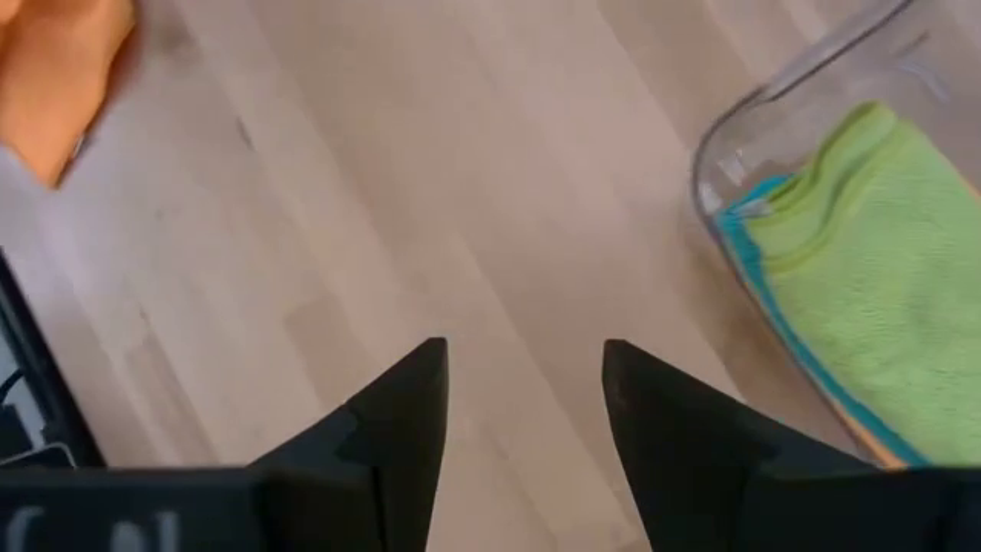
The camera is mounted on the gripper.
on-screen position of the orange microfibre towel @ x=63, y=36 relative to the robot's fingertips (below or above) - Above
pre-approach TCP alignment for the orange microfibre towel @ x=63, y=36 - Left: 0.320 m, up: 0.094 m
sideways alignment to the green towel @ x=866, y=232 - Right: 0.139 m
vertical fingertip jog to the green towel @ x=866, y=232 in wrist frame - Up: 0.004 m
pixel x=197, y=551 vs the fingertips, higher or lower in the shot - Lower
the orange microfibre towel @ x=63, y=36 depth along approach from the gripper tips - 0.299 m
